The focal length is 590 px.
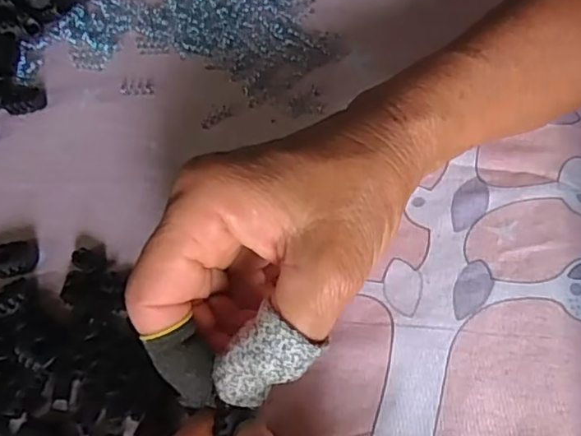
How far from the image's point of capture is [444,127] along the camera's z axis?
0.758 ft

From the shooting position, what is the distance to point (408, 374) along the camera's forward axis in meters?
0.247

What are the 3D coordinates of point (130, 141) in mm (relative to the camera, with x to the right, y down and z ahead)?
(-88, -43, 330)

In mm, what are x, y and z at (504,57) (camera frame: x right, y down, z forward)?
(93, -70, 245)

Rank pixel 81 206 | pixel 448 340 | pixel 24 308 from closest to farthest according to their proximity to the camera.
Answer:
1. pixel 448 340
2. pixel 24 308
3. pixel 81 206

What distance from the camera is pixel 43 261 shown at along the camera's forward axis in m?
0.302

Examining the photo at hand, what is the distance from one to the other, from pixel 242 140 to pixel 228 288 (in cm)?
10.0

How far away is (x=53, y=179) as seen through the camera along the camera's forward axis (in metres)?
0.326

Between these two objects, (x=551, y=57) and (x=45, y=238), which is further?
(x=45, y=238)

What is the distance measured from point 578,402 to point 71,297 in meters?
0.224

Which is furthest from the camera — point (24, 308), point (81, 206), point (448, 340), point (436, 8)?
point (436, 8)

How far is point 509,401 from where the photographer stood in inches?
9.29

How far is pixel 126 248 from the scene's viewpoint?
0.298 meters

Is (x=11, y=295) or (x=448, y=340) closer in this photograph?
(x=448, y=340)

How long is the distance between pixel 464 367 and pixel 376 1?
22.8cm

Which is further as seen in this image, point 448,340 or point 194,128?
point 194,128

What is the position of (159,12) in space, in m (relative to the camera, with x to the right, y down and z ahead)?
(-0.084, -0.131, 0.372)

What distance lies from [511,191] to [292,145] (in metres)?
0.123

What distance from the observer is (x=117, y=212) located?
310mm

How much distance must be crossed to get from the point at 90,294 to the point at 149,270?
8.9cm

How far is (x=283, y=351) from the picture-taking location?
199mm

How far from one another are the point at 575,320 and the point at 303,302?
0.129 meters

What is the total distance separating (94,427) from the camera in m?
0.259
